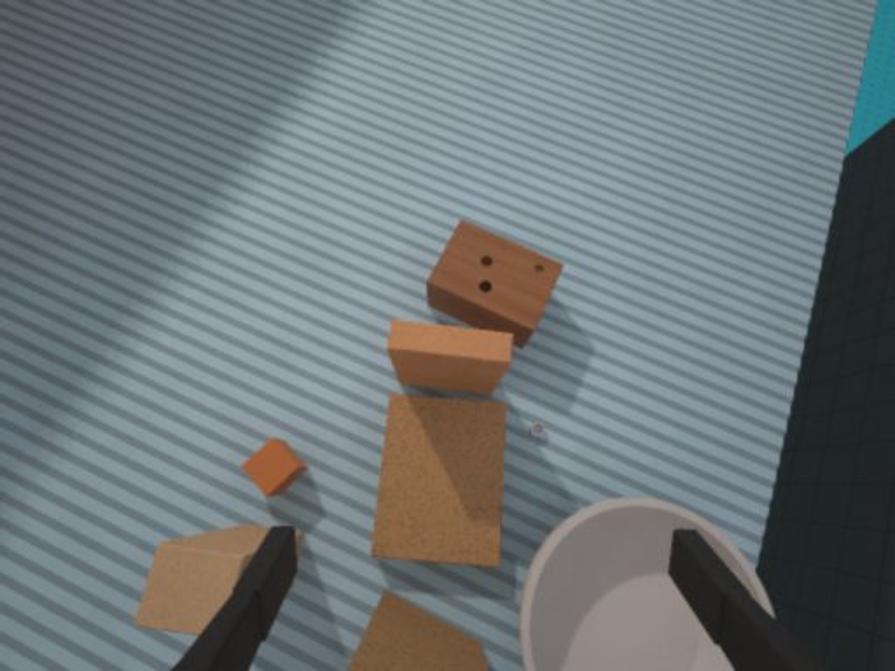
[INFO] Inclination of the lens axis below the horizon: 72 degrees
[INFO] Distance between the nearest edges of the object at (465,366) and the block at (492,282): 2.5 cm
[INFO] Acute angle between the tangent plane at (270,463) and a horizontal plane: 0 degrees
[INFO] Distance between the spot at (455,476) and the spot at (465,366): 8.0 cm
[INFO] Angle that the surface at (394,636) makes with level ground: 90 degrees
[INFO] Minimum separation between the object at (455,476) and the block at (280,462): 4.9 cm
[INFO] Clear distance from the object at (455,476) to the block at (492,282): 4.4 cm
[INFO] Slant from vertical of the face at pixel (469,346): 89 degrees
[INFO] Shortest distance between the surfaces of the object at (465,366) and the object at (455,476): 0.7 cm
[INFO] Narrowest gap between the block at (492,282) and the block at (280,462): 13.5 cm
